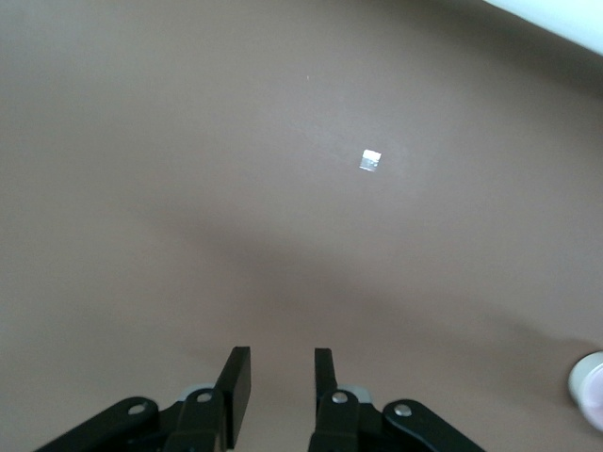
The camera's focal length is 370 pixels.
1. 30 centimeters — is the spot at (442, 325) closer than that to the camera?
No.
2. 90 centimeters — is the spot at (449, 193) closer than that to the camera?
Yes.
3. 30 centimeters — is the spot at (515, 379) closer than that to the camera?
No.
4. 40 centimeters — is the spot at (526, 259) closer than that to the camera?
No.
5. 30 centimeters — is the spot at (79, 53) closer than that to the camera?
No.
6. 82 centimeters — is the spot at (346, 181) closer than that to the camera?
Yes.
